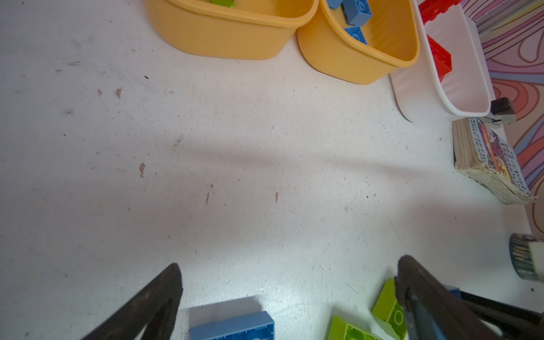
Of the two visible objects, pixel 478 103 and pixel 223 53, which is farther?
pixel 478 103

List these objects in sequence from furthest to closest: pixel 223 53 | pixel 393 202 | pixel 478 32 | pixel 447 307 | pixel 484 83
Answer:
pixel 478 32 > pixel 484 83 > pixel 393 202 > pixel 223 53 > pixel 447 307

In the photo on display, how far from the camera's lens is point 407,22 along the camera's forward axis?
0.866 feet

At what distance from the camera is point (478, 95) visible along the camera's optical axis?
329 mm

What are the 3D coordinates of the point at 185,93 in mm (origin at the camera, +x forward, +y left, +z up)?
(182, 85, 65)

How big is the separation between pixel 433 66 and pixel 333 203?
22.2 cm

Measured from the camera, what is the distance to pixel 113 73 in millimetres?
161

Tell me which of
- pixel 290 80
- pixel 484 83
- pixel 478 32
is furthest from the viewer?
pixel 478 32

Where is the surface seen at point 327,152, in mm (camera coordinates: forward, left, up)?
(239, -67, 16)

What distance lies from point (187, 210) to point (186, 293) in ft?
0.200

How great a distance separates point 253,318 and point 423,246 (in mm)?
267

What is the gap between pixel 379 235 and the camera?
0.249 meters

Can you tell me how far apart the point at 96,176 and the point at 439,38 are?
0.565 metres

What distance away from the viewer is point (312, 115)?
0.241 metres

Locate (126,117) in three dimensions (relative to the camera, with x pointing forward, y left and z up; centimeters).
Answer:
(15.9, 12.3, 3.8)

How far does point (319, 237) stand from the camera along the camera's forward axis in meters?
0.213

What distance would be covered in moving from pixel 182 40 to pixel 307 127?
0.152m

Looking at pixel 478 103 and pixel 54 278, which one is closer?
pixel 54 278

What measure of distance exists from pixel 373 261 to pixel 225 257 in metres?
0.183

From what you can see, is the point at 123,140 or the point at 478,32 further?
the point at 478,32

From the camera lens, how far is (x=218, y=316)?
16.0 centimetres

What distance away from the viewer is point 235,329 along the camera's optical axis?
0.145 m

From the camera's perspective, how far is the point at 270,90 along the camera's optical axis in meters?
0.222
